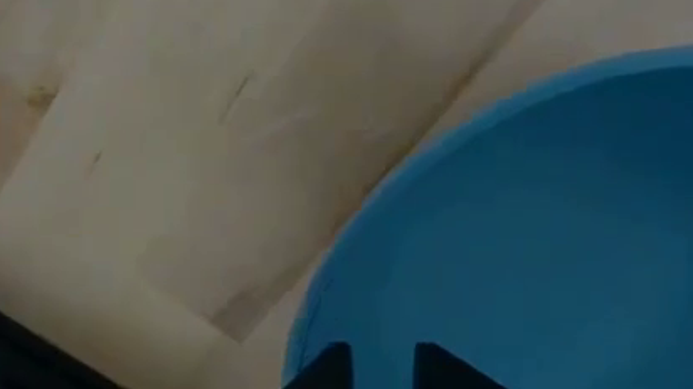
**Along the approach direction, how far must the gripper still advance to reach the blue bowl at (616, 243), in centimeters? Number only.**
6.5

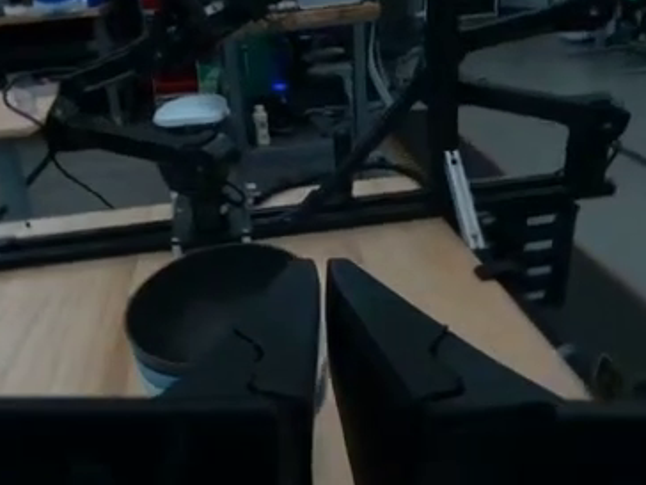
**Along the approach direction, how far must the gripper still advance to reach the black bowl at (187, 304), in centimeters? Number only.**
32.7

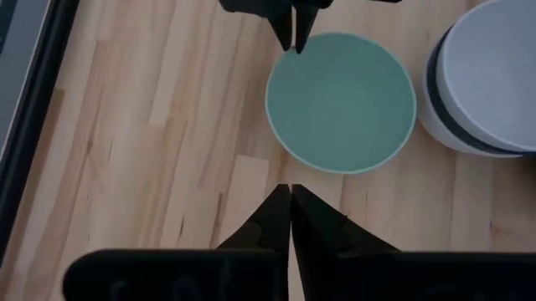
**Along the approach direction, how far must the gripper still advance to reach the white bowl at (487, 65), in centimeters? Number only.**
18.6

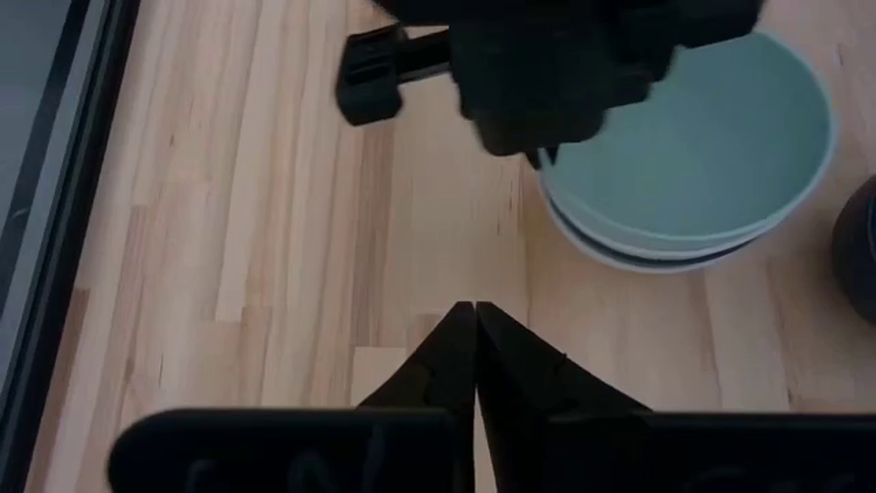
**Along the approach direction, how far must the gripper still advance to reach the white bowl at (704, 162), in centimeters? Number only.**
17.3

